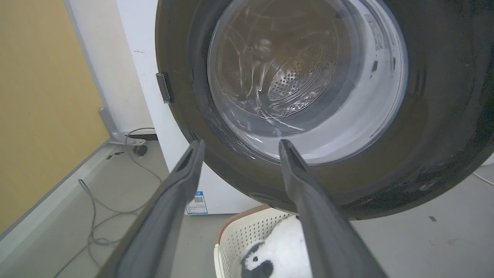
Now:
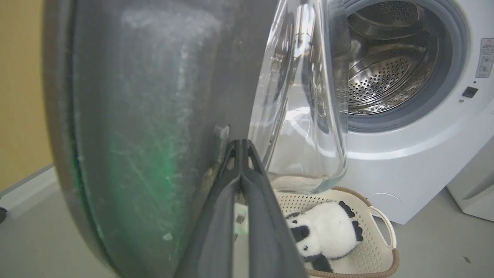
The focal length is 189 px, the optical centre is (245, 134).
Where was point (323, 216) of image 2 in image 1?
[284, 239]
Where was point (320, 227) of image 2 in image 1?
[284, 254]
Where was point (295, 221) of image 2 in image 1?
[255, 259]
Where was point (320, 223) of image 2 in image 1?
[283, 250]
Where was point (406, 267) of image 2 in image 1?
[383, 253]
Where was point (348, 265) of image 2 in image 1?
out of view
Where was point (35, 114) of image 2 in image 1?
out of view
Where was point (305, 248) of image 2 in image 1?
out of view
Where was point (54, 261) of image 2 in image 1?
out of view
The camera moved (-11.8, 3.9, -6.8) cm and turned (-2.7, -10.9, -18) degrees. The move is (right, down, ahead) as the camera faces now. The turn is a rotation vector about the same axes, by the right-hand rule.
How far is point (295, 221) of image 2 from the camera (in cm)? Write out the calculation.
Same point in image 1: (255, 259)
Lens distortion: small
With the camera's turn undone = (255, 259) rotated by (2.7, 10.9, 18) degrees = (253, 250)
Parallax in x = 253 − 295 = -42 px
Pixels from centre = 253 − 245 = 8 px
Depth = (focal length × move right − pixels from centre × move ahead) ÷ parallax = (189 × (-11.8) − 8 × (-6.8)) ÷ (-42) = (-2230.2 − (-54.4)) ÷ (-42) = -2175.8 ÷ (-42) = 51.8 cm
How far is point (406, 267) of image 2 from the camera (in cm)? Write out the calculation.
Same point in image 1: (383, 253)
Lens distortion: too large to triangulate
Depth ≈ 52.3 cm
